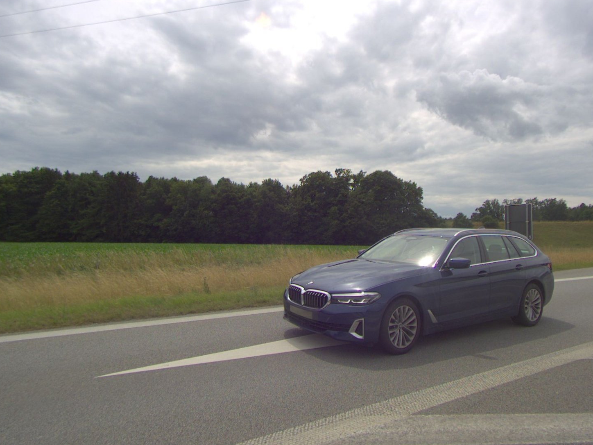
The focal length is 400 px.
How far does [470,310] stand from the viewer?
585cm

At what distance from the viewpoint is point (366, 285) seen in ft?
19.0

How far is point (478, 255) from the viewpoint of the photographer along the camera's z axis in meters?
6.97

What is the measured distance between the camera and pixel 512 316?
6.81 metres

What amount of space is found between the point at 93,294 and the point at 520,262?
350 inches

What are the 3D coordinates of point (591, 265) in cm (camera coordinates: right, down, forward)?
(1201, 168, 1679)

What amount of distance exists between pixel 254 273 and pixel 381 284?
827 cm

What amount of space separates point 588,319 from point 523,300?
44.9 inches

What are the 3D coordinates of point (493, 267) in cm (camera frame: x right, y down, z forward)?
(284, 62, 590)

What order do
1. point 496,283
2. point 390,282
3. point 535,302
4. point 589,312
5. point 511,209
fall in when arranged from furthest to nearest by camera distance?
point 511,209
point 589,312
point 535,302
point 496,283
point 390,282

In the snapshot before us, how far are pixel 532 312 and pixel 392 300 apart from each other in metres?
3.38

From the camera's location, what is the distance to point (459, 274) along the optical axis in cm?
557

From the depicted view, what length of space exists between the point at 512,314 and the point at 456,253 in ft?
4.30

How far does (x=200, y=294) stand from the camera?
8.06 m

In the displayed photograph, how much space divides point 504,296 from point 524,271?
2.07 ft

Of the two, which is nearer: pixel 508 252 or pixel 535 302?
pixel 508 252

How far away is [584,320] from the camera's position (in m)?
6.59

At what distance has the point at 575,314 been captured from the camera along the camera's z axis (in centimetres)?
706

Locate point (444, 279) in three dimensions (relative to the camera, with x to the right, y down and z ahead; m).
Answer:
(1.98, 0.73, 5.44)

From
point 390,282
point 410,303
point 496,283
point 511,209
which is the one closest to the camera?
point 410,303

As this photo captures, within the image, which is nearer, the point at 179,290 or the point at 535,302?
the point at 535,302

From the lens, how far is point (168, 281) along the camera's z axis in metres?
10.4

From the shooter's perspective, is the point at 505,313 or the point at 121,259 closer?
the point at 505,313
